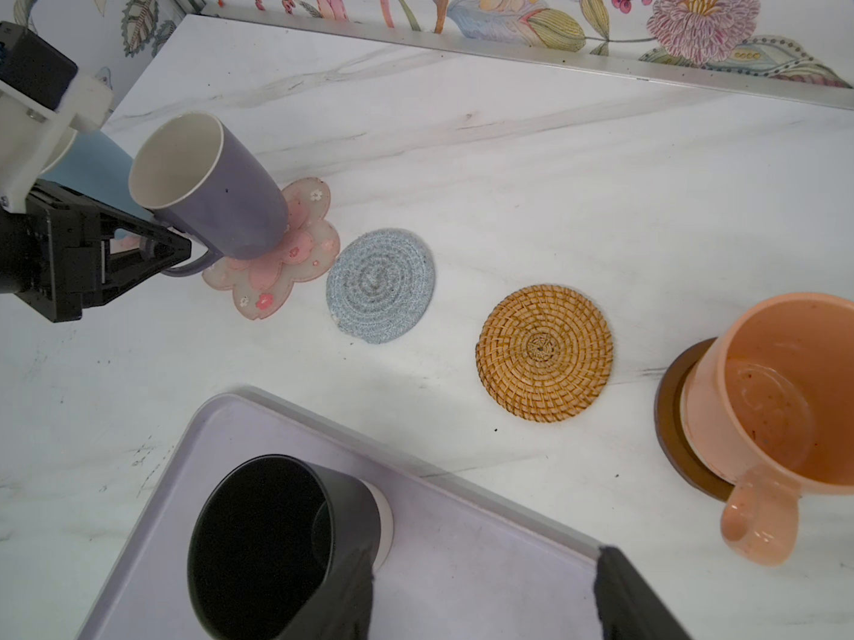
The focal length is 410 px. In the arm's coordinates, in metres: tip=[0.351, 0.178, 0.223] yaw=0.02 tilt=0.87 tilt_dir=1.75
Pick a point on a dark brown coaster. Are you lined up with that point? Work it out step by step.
Dark brown coaster: pixel (671, 432)
Going straight down, the gripper lands at: (538, 543)
Gap right in the picture ≈ 0.095 m
Gap up in the picture ≈ 0.067 m
Picture right, in the arm's axes = (cos(yaw), sin(yaw)) = (cos(0.02), sin(0.02)) = (1.000, 0.020)
Picture up, in the arm's axes = (-sin(yaw), cos(yaw)) = (-0.020, 1.000)
Move = gap right × picture right + gap up × picture up = 0.095 × (1.000, 0.020) + 0.067 × (-0.020, 1.000) = (0.094, 0.069) m
New position = tip + move = (0.351, 0.178) + (0.094, 0.069) = (0.445, 0.247) m
Distance to move = √(0.094² + 0.069²) = 0.117 m
Lined up (within 0.02 m)? 0.117 ≥ 0.02, so no
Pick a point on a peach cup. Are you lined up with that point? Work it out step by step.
Peach cup: pixel (813, 402)
Going straight down, the gripper lands at: (538, 543)
Gap right in the picture ≈ 0.178 m
Gap up in the picture ≈ 0.078 m
Picture right, in the arm's axes = (cos(yaw), sin(yaw)) = (cos(0.02), sin(0.02)) = (1.000, 0.020)
Picture up, in the arm's axes = (-sin(yaw), cos(yaw)) = (-0.020, 1.000)
Move = gap right × picture right + gap up × picture up = 0.178 × (1.000, 0.020) + 0.078 × (-0.020, 1.000) = (0.176, 0.082) m
New position = tip + move = (0.351, 0.178) + (0.176, 0.082) = (0.527, 0.260) m
Distance to move = √(0.176² + 0.082²) = 0.194 m
Lined up (within 0.02 m)? 0.194 ≥ 0.02, so no
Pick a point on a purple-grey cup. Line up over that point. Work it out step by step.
Purple-grey cup: pixel (211, 188)
Going straight down, the gripper lands at: (538, 543)
Gap right in the picture ≈ -0.231 m
Gap up in the picture ≈ 0.232 m
Picture right, in the arm's axes = (cos(yaw), sin(yaw)) = (cos(0.02), sin(0.02)) = (1.000, 0.020)
Picture up, in the arm's axes = (-sin(yaw), cos(yaw)) = (-0.020, 1.000)
Move = gap right × picture right + gap up × picture up = -0.231 × (1.000, 0.020) + 0.232 × (-0.020, 1.000) = (-0.236, 0.227) m
New position = tip + move = (0.351, 0.178) + (-0.236, 0.227) = (0.115, 0.405) m
Distance to move = √((-0.236)² + 0.227²) = 0.327 m
Lined up before moving (within 0.02 m)? 0.327 ≥ 0.02, so no
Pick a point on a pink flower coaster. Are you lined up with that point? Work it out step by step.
Pink flower coaster: pixel (286, 266)
Going straight down, the gripper lands at: (538, 543)
Gap right in the picture ≈ -0.240 m
Gap up in the picture ≈ 0.234 m
Picture right, in the arm's axes = (cos(yaw), sin(yaw)) = (cos(0.02), sin(0.02)) = (1.000, 0.020)
Picture up, in the arm's axes = (-sin(yaw), cos(yaw)) = (-0.020, 1.000)
Move = gap right × picture right + gap up × picture up = -0.240 × (1.000, 0.020) + 0.234 × (-0.020, 1.000) = (-0.245, 0.229) m
New position = tip + move = (0.351, 0.178) + (-0.245, 0.229) = (0.106, 0.407) m
Distance to move = √((-0.245)² + 0.229²) = 0.335 m
Lined up (within 0.02 m)? 0.335 ≥ 0.02, so no
